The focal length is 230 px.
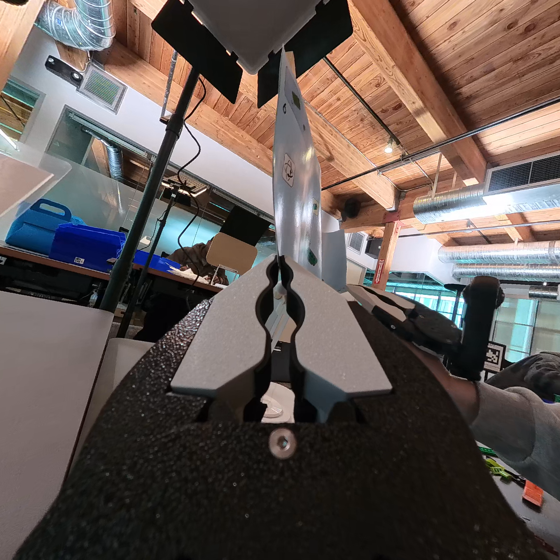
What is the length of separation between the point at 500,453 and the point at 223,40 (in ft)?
2.663

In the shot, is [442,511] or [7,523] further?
[7,523]

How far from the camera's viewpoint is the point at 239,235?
5.462 ft

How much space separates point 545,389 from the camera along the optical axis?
106.3 centimetres

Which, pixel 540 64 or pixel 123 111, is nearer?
pixel 540 64

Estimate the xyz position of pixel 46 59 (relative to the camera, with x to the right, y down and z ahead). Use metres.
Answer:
(-2.601, -2.455, 2.621)

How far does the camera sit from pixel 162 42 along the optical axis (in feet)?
9.115

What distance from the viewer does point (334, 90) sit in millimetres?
2751

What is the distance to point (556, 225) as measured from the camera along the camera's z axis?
3.967 meters

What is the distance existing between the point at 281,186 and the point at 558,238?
6556 millimetres

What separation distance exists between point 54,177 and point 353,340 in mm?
668

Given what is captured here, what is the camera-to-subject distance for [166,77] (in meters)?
3.221

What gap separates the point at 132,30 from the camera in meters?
2.738

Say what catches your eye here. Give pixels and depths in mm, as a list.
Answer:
- pale blue booklet page (295,187): 154 mm

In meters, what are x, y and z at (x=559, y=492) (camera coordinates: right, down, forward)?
(0.310, 0.236, 0.261)

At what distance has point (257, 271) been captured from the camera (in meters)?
0.114

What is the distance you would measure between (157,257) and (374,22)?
8.015 feet

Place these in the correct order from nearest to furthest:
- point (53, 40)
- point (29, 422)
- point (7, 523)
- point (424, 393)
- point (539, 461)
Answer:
point (424, 393) < point (7, 523) < point (29, 422) < point (539, 461) < point (53, 40)
